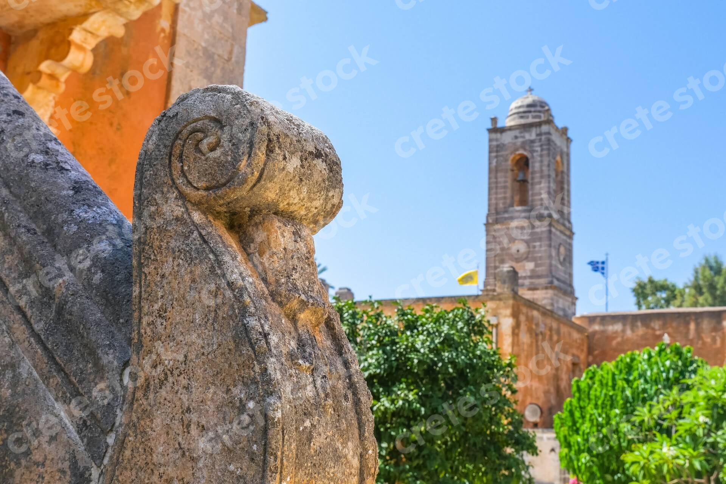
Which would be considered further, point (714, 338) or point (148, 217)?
point (714, 338)

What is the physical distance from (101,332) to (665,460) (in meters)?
5.84

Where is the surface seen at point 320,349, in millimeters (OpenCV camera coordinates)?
(-93, 236, 1648)

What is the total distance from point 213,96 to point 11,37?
4090 millimetres

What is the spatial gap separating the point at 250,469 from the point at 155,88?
4.49m

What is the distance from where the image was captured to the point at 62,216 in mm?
1842

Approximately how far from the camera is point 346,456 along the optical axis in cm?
157

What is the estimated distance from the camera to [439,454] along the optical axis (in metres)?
6.40

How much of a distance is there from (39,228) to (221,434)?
0.77 m

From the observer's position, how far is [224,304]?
1519 millimetres

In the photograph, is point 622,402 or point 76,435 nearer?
point 76,435

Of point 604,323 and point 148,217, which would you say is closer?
point 148,217

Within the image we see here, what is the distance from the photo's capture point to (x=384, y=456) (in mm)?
6398

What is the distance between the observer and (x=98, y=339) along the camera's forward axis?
1.64 m

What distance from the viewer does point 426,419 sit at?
6.48m

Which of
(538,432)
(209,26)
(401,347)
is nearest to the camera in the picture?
(209,26)

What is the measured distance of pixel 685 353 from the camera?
7.91 meters

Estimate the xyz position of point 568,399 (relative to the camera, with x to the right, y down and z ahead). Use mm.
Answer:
(2375, 1828, 8703)

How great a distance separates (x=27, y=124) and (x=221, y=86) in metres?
0.68

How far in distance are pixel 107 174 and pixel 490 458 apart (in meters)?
3.99

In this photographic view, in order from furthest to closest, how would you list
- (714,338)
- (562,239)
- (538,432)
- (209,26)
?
(562,239) > (714,338) > (538,432) > (209,26)

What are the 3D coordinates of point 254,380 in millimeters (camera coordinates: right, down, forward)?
(-209, 267, 1446)

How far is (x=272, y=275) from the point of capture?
1.64 m
